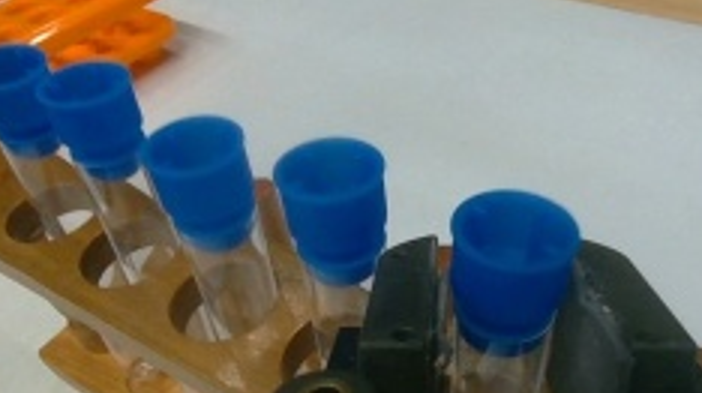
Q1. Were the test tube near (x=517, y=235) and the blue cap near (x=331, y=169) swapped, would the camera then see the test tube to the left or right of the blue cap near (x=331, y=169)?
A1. left

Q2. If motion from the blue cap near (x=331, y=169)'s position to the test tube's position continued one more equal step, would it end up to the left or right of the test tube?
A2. right

